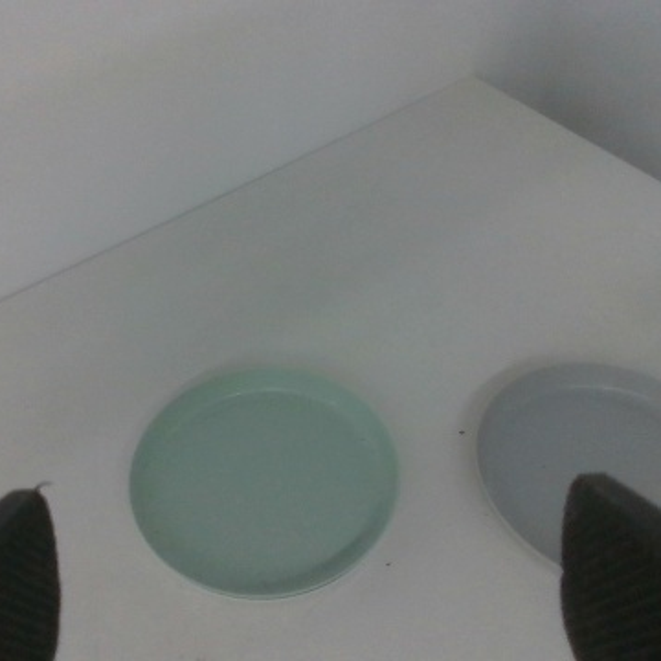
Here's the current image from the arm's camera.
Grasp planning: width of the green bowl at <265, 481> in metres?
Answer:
0.188
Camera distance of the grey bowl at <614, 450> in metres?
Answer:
0.602
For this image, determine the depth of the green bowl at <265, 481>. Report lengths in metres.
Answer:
0.589
